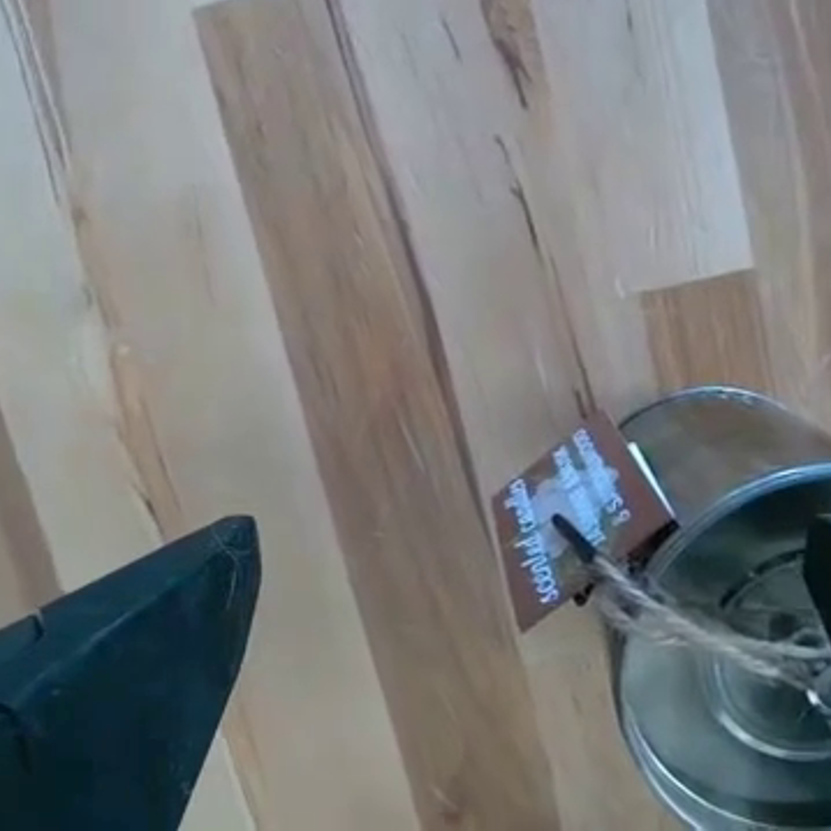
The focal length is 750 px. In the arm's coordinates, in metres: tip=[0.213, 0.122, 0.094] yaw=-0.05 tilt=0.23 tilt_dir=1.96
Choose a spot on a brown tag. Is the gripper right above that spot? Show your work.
Brown tag: at (577, 519)
Spot straight below the gripper: (550, 458)
Error right in the picture ~ 0.005 m
Error up in the picture ~ -0.007 m
Picture right, in the arm's axes = (cos(yaw), sin(yaw)) = (cos(-0.05), sin(-0.05)) = (0.999, -0.050)
Picture up, in the arm's axes = (-sin(yaw), cos(yaw)) = (0.050, 0.999)
Move = error right * picture right + error up * picture up = 0.005 * (0.999, -0.050) + (-0.007) * (0.050, 0.999) = (0.005, -0.007) m
Goal = tip + move = (0.213, 0.122) + (0.005, -0.007) = (0.218, 0.115) m
Distance to move = sqrt(0.005**2 + (-0.007)**2) = 0.009 m
Lined up (within 0.02 m)? 0.009 < 0.02, so yes
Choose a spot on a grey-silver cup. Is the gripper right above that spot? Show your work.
Grey-silver cup: at (788, 635)
Spot straight below the gripper: (550, 458)
Error right in the picture ~ 0.041 m
Error up in the picture ~ -0.023 m
Picture right, in the arm's axes = (cos(yaw), sin(yaw)) = (cos(-0.05), sin(-0.05)) = (0.999, -0.050)
Picture up, in the arm's axes = (-sin(yaw), cos(yaw)) = (0.050, 0.999)
Move = error right * picture right + error up * picture up = 0.041 * (0.999, -0.050) + (-0.023) * (0.050, 0.999) = (0.040, -0.025) m
Goal = tip + move = (0.213, 0.122) + (0.040, -0.025) = (0.253, 0.097) m
Distance to move = sqrt(0.040**2 + (-0.025)**2) = 0.047 m
Lined up (within 0.02 m)? 0.047 >= 0.02, so no
